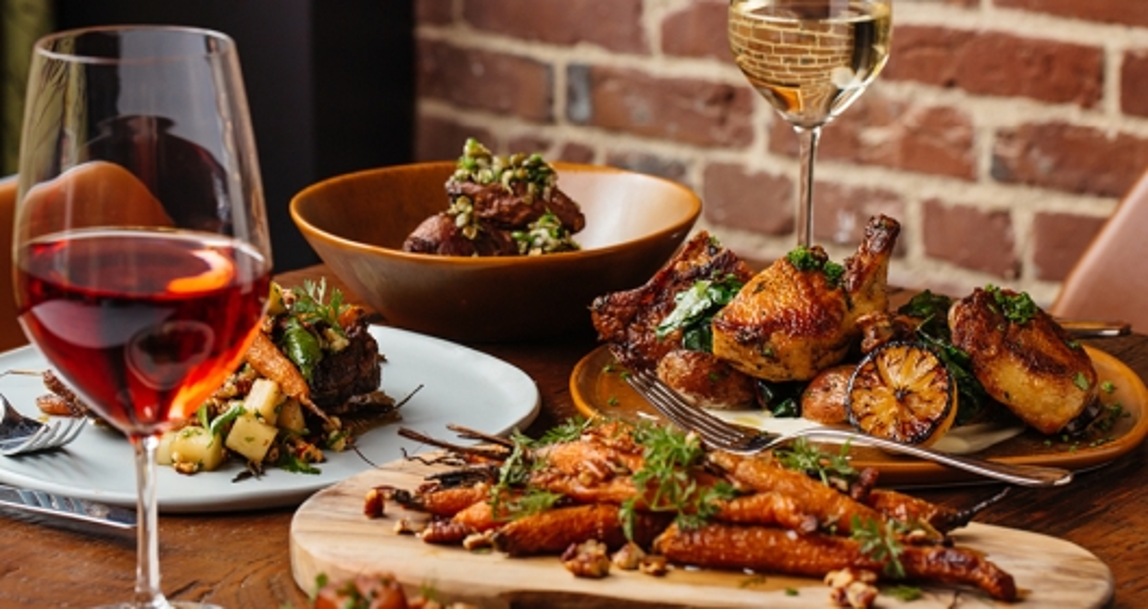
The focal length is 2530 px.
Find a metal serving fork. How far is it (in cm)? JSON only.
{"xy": [770, 440], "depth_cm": 112.2}
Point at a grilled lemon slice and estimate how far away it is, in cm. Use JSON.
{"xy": [903, 394], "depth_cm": 112.6}
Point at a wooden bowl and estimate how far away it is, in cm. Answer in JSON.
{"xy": [492, 283], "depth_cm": 130.6}
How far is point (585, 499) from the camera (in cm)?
100.9
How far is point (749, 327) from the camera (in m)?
1.17
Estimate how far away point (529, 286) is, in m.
1.31
